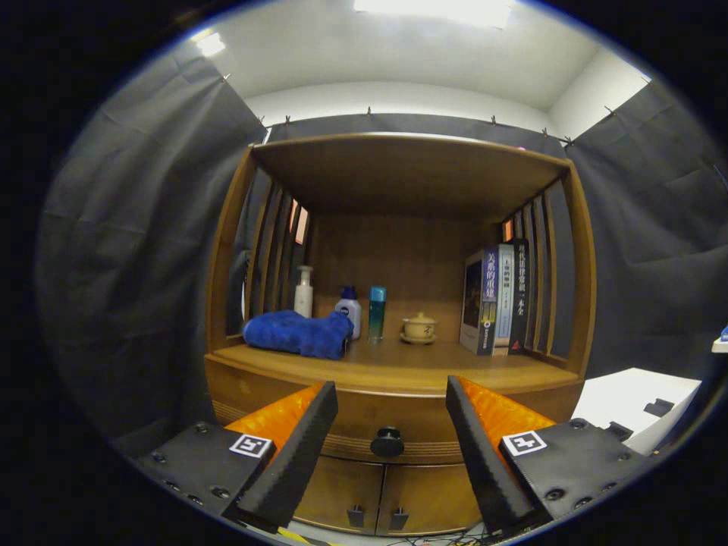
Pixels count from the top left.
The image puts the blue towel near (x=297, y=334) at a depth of 39 centimetres.
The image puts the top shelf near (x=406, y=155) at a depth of 38 centimetres.
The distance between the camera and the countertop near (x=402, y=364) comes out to 39 centimetres.
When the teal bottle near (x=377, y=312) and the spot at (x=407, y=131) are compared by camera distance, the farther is the spot at (x=407, y=131).
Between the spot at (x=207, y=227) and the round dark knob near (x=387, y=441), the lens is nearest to the round dark knob near (x=387, y=441).
